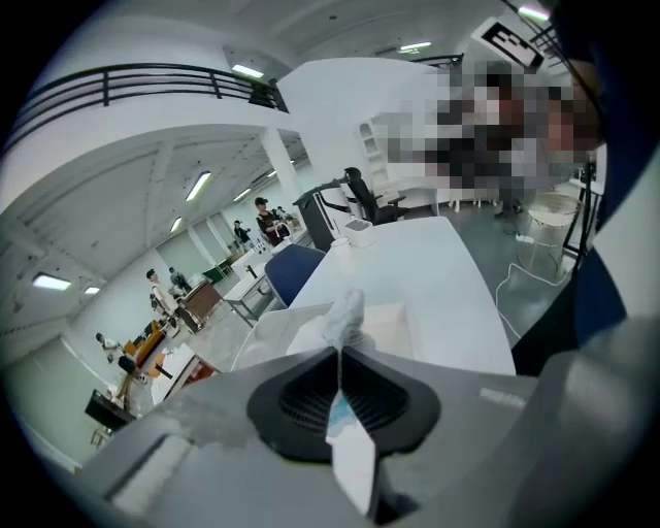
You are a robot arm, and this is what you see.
[request] Calculate the distance from the tray at column 397, row 322 to the spot at pixel column 265, row 158.
[reply] 4.94 m
[request] Calculate the distance from the spot at pixel column 329, row 195 to the spot at pixel column 239, row 263.
[reply] 3.18 m
[request] Calculate the distance from the spot at pixel column 331, row 150 to the spot at pixel column 259, row 310.
[reply] 2.93 m
[request] Calculate the distance from the spot at pixel column 350, row 260 to the spot at pixel column 331, row 131.
[reply] 2.91 m
[request] Distance from camera: which is greater, the spot at pixel column 239, row 263 or the tray at column 397, row 322?
[reply] the spot at pixel column 239, row 263
[request] Give me the range from the camera to the spot at pixel column 259, row 310.
[reply] 1.66 m
